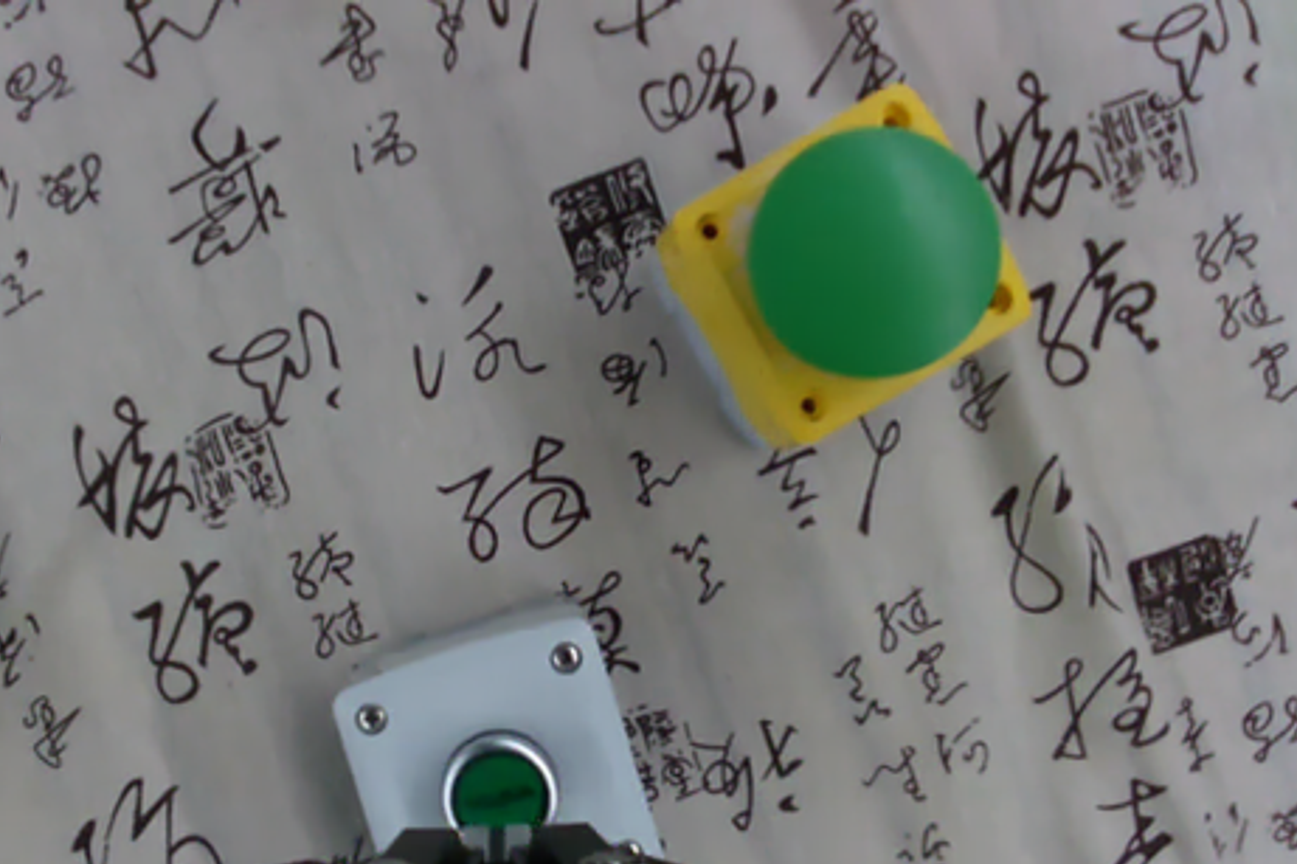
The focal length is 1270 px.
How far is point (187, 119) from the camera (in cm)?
38.4
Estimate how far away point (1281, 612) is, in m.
0.39
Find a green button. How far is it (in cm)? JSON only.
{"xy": [873, 249], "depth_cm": 30.1}
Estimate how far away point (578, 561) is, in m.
0.39
